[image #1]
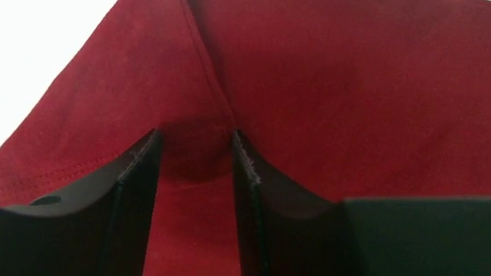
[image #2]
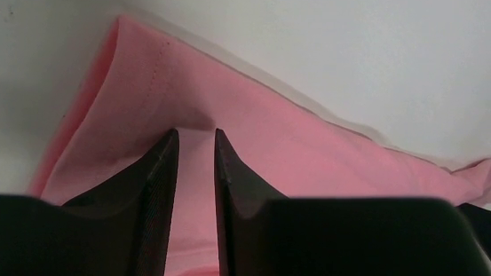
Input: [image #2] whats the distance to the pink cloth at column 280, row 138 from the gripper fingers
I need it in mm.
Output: My estimate: 62 mm.
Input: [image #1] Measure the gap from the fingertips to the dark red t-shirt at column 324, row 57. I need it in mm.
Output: Something like 63 mm.
